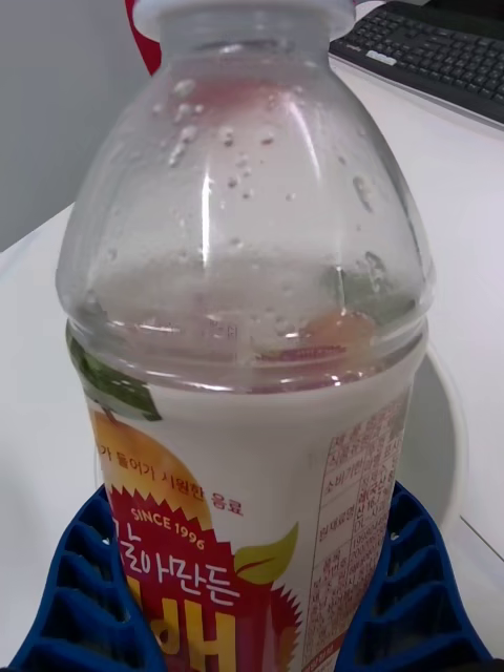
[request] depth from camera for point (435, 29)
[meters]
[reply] around 0.695 m
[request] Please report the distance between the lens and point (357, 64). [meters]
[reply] around 0.709 m
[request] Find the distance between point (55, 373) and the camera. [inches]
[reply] around 21.8 in
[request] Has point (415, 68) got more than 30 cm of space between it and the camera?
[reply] yes
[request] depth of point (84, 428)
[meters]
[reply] around 0.509 m
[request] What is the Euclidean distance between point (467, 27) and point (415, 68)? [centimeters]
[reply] around 12.0 cm
